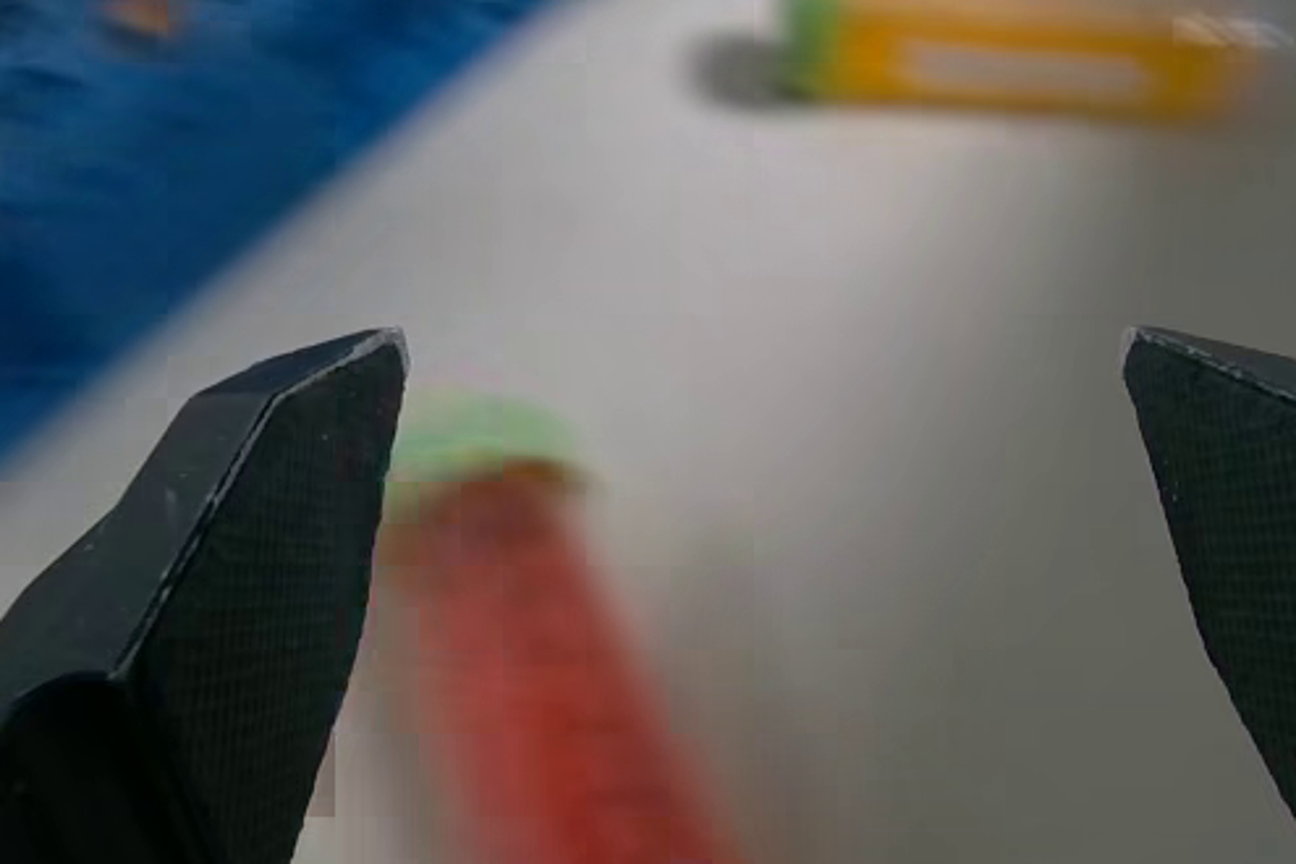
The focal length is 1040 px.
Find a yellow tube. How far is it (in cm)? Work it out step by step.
Location: (875, 35)
Edges: (791, 17), (1244, 84)
Size in the image = √((1244 − 791)² + (84 − 17)²) = 458 px
Physical size ≈ 11.1 cm
Distance from the camera = focal length × physical size ÷ size in the image = 1040 × 11.1 ÷ 458 = 25.2 cm
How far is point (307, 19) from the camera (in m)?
0.21
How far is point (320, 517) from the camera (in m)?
0.08
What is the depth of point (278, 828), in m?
0.07
